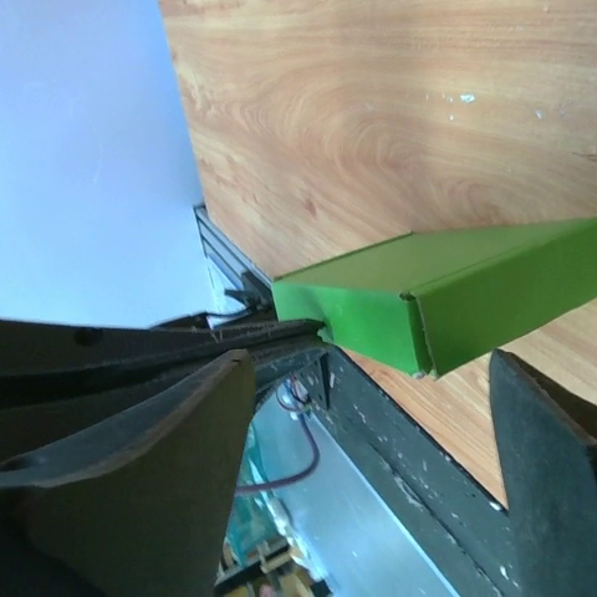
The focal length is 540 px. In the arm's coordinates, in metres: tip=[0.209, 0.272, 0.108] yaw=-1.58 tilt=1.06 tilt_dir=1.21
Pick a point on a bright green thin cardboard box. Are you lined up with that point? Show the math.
Bright green thin cardboard box: at (428, 297)
Where the gripper would land if lowered straight down: (390, 344)
Offset right in the image ≈ 0.009 m
Offset up in the image ≈ 0.018 m
Image right, in the arm's axes = (cos(yaw), sin(yaw)) = (cos(-1.58), sin(-1.58)) = (-0.009, -1.000)
Image up, in the arm's axes = (-sin(yaw), cos(yaw)) = (1.000, -0.009)
Move = offset right × image right + offset up × image up = 0.009 × (-0.009, -1.000) + 0.018 × (1.000, -0.009) = (0.018, -0.009) m
Target = tip + move = (0.209, 0.272) + (0.018, -0.009) = (0.227, 0.263) m
Distance to move = √(0.018² + (-0.009)²) = 0.02012 m
Lined up (within 0.02 m)? 0.02012 ≥ 0.02, so no
